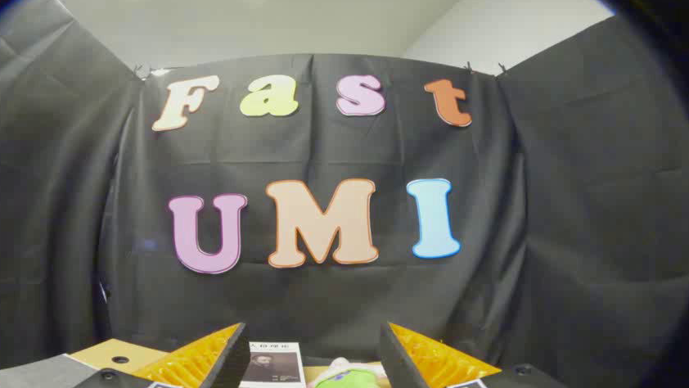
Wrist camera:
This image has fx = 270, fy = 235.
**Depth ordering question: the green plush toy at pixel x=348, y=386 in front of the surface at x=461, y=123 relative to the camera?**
Yes.

